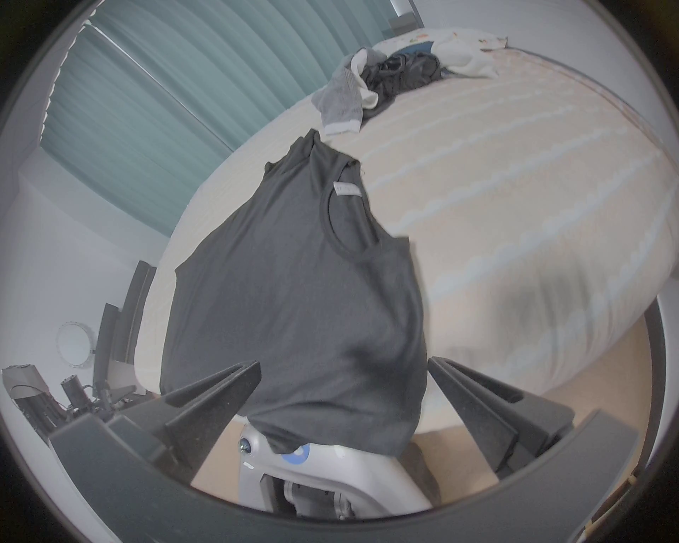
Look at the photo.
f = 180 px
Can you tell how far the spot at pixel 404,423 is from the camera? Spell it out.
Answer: ten centimetres
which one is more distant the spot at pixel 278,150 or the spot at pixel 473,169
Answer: the spot at pixel 278,150
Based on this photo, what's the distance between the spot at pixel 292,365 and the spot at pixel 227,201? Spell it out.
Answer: fifty-five centimetres
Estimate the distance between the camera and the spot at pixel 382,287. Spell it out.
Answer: fifteen centimetres
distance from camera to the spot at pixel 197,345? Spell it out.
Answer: twenty-six centimetres
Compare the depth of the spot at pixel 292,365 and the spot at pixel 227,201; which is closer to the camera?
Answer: the spot at pixel 292,365
